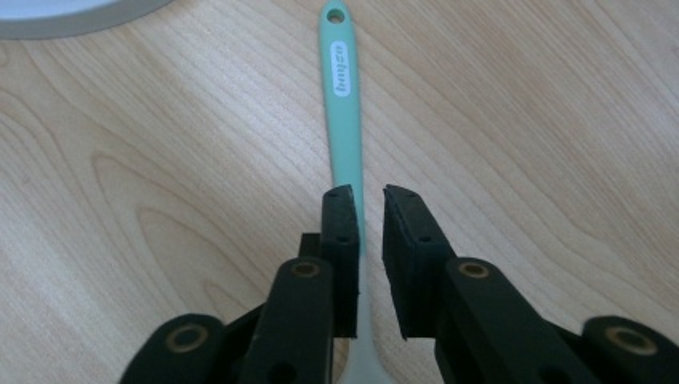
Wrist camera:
- does point [231, 239] sit further than 9 cm away from the lens
Yes or no?
= Yes
- How far off is point [559, 240] from whoever took this picture in cm? Number only.
= 15
- What is the true 3D distance from point [28, 280] to point [231, 239] in cm? Number only.
= 8
- Given 8 cm, is point [317, 108] nearer the camera than that? Yes or no?
= No
